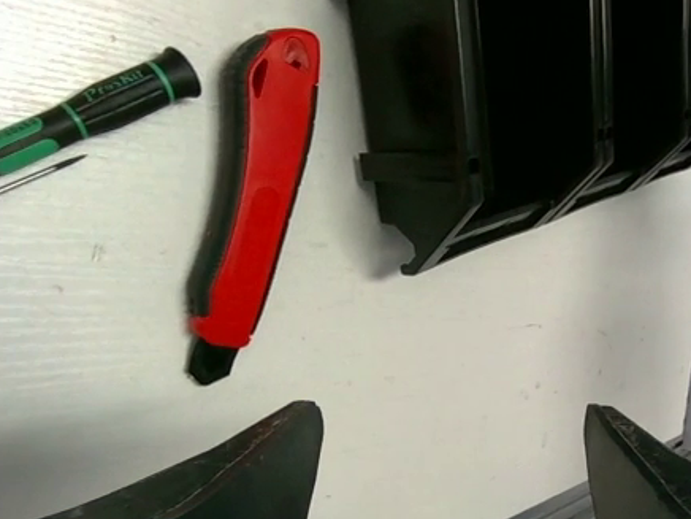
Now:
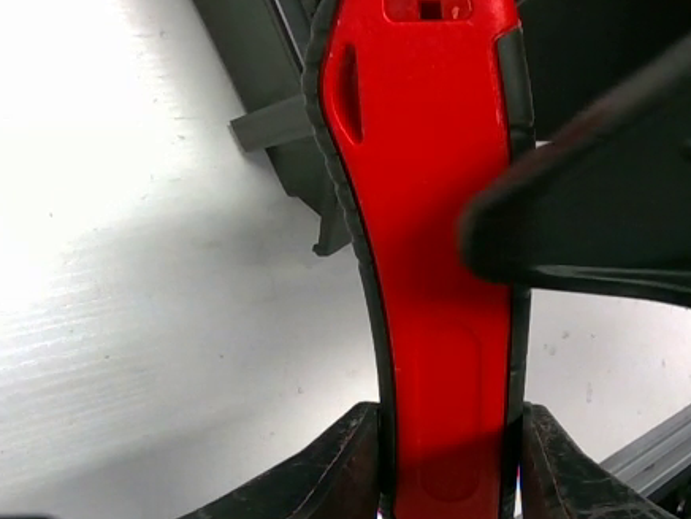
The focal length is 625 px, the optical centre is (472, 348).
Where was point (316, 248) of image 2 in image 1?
[404, 268]
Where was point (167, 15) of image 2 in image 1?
[336, 64]
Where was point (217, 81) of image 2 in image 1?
[355, 122]
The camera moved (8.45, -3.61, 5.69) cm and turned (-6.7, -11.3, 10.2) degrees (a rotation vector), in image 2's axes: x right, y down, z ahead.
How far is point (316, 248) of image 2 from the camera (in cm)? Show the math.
In image 1: (404, 268)
Lens distortion: small
With the camera's turn undone = (404, 268) rotated by (6.7, 11.3, -10.2) degrees = (507, 196)
Shift in x = 507 - 316 = 191 px
Pixels from centre = 507 - 472 = 35 px
Depth = (focal length * move right - pixels from centre * move ahead) / shift = (625 * 8.45 - 35 * 5.69) / 191 = (5281.25 - 199.15) / 191 = 5082.1 / 191 = 26.6 cm
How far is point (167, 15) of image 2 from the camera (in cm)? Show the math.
In image 1: (336, 64)
Lens distortion: small
With the camera's turn undone = (336, 64) rotated by (6.7, 11.3, -10.2) degrees = (401, 1)
Shift in x = 401 - 167 = 234 px
Pixels from centre = 401 - 472 = -71 px
Depth = (focal length * move right - pixels from centre * move ahead) / shift = (625 * 8.45 - (-71) * 5.69) / 234 = (5281.25 - (-403.99)) / 234 = 5685.24 / 234 = 24.3 cm
